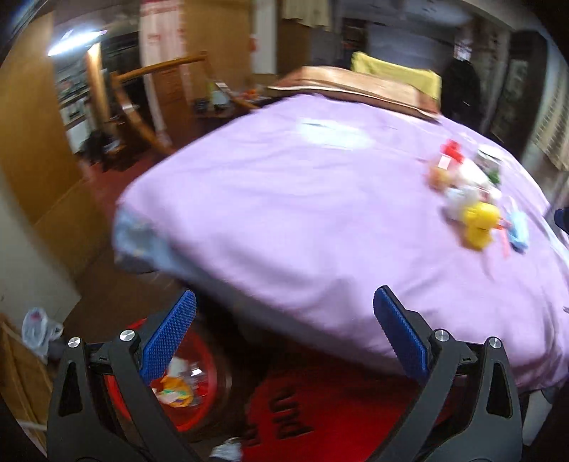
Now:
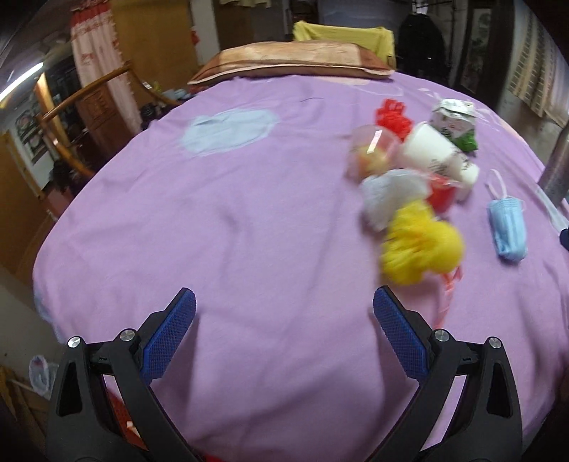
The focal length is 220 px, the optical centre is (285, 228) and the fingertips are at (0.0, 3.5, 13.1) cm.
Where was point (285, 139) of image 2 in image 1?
[381, 151]
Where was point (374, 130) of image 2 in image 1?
[445, 157]
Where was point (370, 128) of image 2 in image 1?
[441, 155]
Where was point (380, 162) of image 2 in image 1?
[451, 178]
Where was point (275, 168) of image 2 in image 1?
[383, 169]
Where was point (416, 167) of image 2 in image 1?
[472, 185]
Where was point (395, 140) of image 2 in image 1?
[457, 166]
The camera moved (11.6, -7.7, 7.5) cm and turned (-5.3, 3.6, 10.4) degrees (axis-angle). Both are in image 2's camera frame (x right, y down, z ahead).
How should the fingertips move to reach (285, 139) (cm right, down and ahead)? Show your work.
In image 1: (381, 151)
Lens distortion: too large to triangulate
Depth by eye ~ 25.1 cm
Right of the camera ~ 0.0 cm
Down from the camera ~ -10.7 cm
Offset = (right, down, depth) - fingertips = (0.0, -10.7, 25.1) - (0.0, 3.5, 13.1) = (0.0, -14.2, 12.0) cm
Is that point where the fingertips would close? no
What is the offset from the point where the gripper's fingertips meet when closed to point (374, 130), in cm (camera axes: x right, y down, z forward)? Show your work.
In image 1: (445, 157)
Lens distortion: too large to triangulate
Depth by eye ~ 17.9 cm
Right of the camera ~ 8.4 cm
Down from the camera ~ -9.2 cm
Offset = (right, down, depth) - fingertips = (8.4, -9.2, 17.9) - (0.0, 3.5, 13.1) = (8.4, -12.7, 4.8) cm
Is that point where the fingertips would close? no
